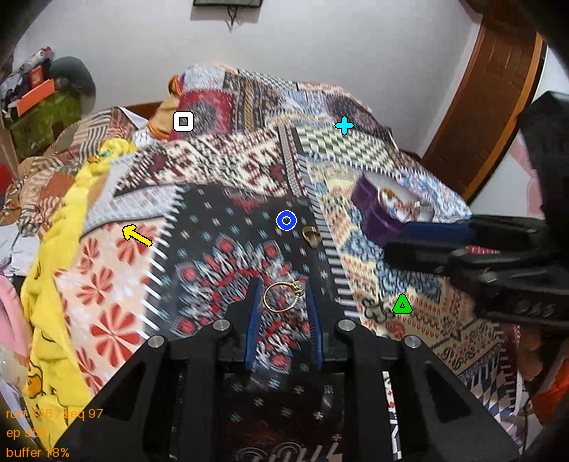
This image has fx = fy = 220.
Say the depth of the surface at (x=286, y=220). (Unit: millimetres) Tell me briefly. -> Depth: 204 millimeters.
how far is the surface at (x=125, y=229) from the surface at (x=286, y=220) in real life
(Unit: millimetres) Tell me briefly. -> Somewhere around 147 millimeters.
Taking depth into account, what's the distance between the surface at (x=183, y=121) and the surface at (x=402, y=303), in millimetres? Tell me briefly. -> Around 593 millimeters, point to point.
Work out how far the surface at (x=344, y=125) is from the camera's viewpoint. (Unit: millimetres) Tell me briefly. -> Its depth is about 653 millimeters.
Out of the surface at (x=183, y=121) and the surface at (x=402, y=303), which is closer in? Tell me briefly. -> The surface at (x=402, y=303) is nearer the lens.
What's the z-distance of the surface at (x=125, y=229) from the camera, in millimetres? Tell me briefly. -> Roughly 148 millimeters.
